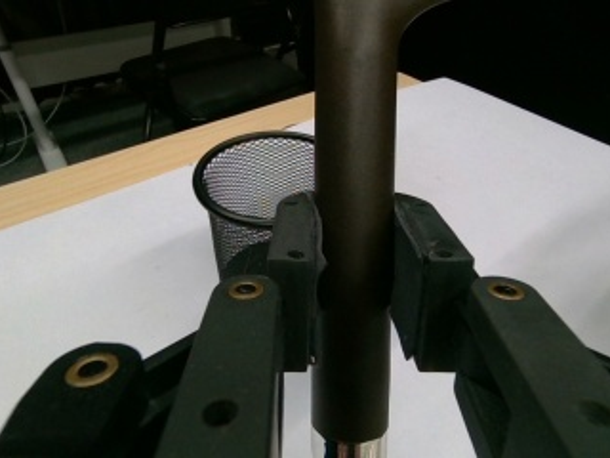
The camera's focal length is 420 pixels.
Query: Depth-wise, which is further back, the cup at pixel (248,186) or the surface at (424,92)?
Result: surface at (424,92)
Query: How far from the camera would you say the surface at (94,44) is in cm?
Result: 140.7
Query: Could you check if the surface at (69,279) is closer to the camera than 20 centimetres? True or false?
Result: False
Query: Could you estimate how far the surface at (132,241) is from the camera in cm?
Result: 32.8
